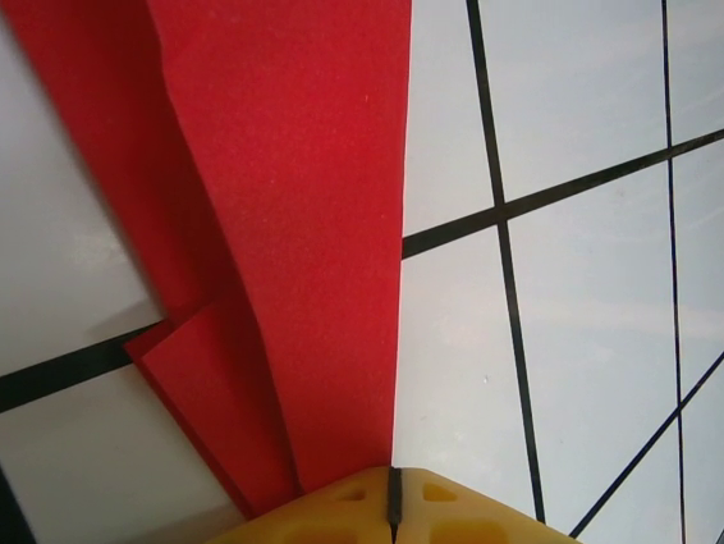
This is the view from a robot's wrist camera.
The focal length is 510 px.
Tell me the sideways distance I'd have to cover to line up with the red paper near (288, 90). (in centimeters)
left by 1.5 centimetres
In the tool frame, what's the up-or-down component of the offset to the red paper near (288, 90) from the tool axis? (in centimeters)
up by 6.9 centimetres
how far is the red paper near (288, 90) in front of gripper along the direction its pointing
(in centimeters)
0.6 centimetres
